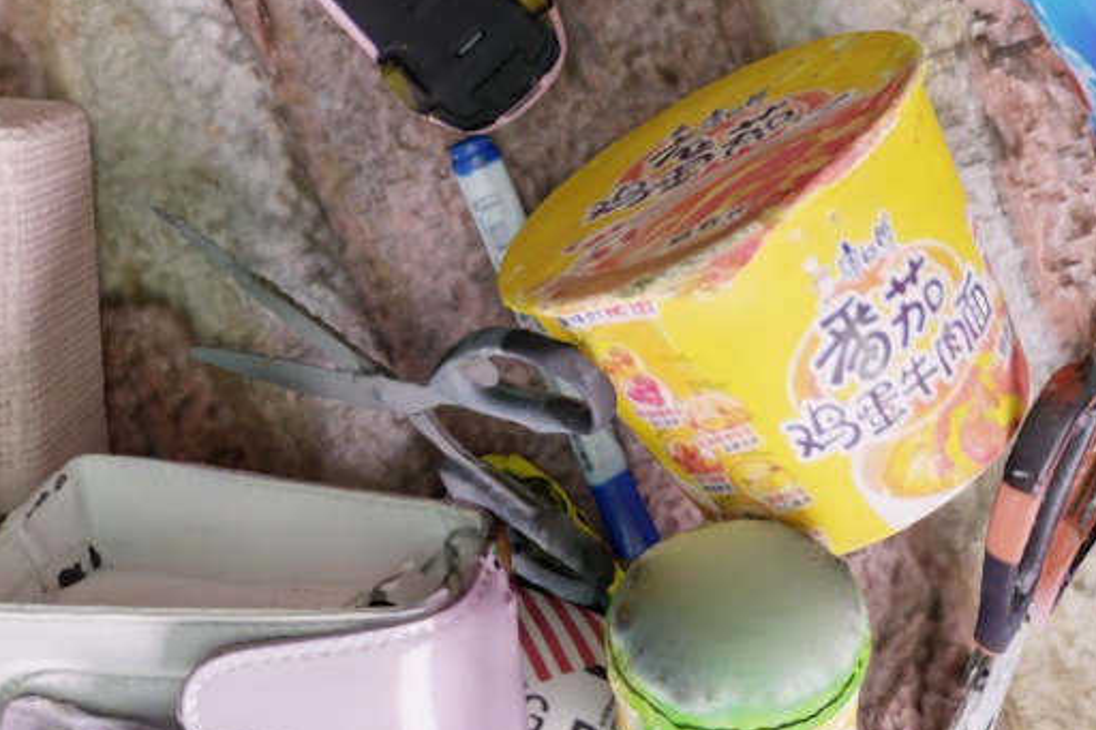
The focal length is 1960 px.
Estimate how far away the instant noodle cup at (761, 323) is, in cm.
57.7
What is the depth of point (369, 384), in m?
0.57
